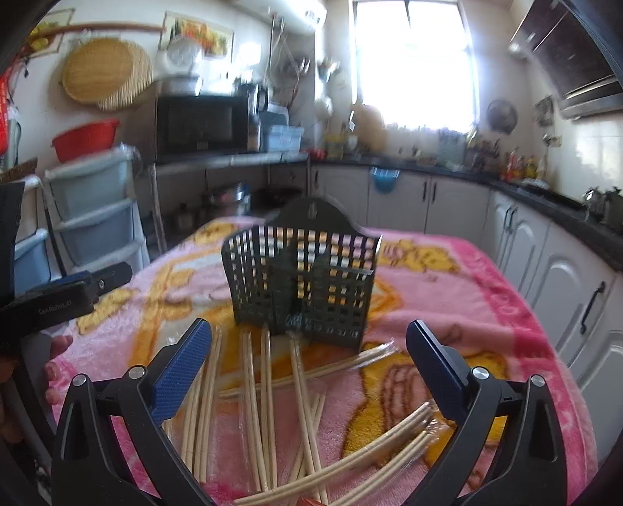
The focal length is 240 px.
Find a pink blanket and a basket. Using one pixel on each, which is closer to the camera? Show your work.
Pink blanket: pixel (442, 281), depth ≈ 40.4 cm
Basket: pixel (299, 271), depth ≈ 24.8 cm
Depths: 24.8 < 40.4
Closer to the camera: basket
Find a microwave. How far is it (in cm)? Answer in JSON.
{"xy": [174, 123], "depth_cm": 67.8}
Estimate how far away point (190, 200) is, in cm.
121.1
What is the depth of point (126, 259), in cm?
66.3
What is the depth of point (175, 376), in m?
0.071
